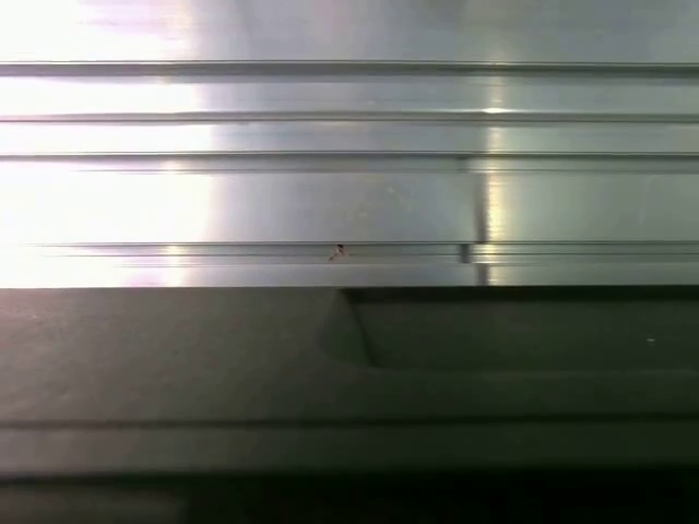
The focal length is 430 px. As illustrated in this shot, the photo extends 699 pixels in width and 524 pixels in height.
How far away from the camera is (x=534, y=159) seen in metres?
0.202

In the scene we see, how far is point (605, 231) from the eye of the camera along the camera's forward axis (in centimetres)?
20.8

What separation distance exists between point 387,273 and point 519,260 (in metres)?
0.064

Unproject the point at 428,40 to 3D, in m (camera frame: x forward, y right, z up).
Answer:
(0.189, 0.035, 0.100)

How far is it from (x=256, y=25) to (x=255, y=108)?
3.6 centimetres

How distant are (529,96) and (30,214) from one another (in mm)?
235

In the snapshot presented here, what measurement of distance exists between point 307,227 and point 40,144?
125 mm

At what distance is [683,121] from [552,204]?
0.067 meters

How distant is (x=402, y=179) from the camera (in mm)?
202

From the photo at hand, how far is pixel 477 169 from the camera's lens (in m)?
0.203

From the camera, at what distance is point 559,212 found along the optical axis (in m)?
0.207

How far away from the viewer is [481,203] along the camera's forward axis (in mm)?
205

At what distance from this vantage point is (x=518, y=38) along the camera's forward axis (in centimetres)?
18.9

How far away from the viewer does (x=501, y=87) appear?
19.2 cm

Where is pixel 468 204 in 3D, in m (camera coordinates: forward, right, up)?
(0.205, 0.056, 0.030)

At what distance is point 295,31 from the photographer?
188 millimetres

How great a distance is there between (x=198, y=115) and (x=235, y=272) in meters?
0.073

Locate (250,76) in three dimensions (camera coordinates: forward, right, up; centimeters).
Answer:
(18.9, -4.4, 8.4)
